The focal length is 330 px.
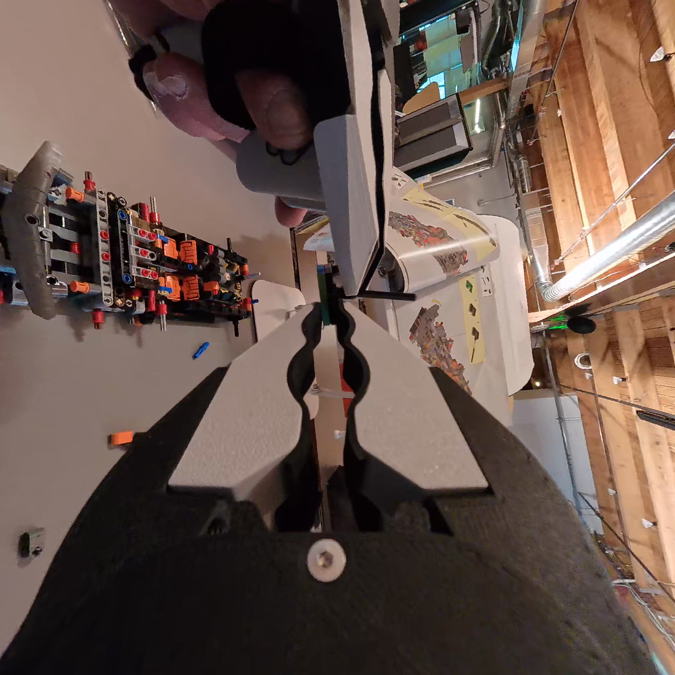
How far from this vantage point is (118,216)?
234mm

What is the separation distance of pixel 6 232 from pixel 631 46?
20.259ft

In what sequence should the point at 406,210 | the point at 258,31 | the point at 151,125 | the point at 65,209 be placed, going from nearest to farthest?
the point at 258,31 → the point at 65,209 → the point at 151,125 → the point at 406,210

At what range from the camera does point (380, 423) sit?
77 mm

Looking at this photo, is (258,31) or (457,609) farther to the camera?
(258,31)

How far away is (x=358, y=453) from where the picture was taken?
0.071m

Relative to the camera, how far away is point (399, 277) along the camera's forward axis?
0.387 metres

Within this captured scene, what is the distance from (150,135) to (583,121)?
22.722ft

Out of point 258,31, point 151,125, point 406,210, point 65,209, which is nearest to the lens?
point 258,31

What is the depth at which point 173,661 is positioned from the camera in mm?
40

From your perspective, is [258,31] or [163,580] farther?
[258,31]

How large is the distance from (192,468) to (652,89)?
19.114 feet

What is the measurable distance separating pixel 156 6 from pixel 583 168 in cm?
665.9

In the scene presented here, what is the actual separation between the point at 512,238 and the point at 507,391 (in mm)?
264

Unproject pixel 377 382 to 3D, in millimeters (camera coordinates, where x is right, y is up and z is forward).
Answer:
(11, -12, 90)

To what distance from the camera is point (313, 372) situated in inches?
4.22

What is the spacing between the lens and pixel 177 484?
6.3 centimetres

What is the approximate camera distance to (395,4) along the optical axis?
15.0 cm

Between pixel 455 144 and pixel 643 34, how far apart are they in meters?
5.336

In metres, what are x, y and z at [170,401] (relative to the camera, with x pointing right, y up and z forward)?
(-0.154, -0.059, 0.296)

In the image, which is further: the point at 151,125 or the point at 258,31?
the point at 151,125

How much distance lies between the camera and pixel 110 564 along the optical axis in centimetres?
5.1

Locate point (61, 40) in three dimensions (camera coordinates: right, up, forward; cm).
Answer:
(-21.5, 23.1, 24.7)
